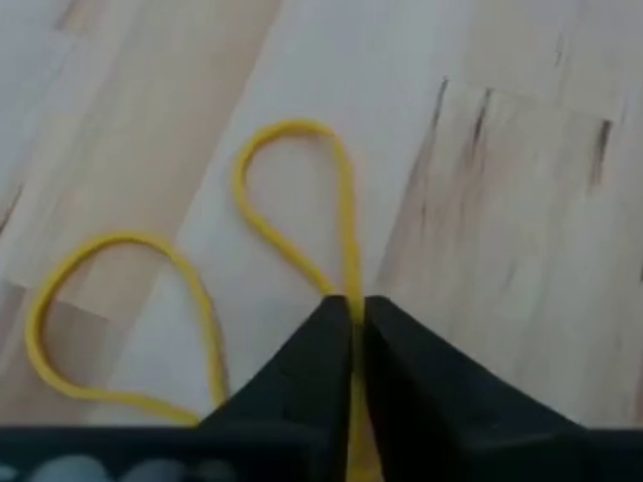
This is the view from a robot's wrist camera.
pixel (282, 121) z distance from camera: 10.1 centimeters
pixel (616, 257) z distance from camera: 9.2 centimeters
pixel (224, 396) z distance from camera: 9.1 centimeters
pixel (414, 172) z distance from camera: 9.7 centimeters
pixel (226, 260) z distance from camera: 9.6 centimeters
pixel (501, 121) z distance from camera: 9.9 centimeters
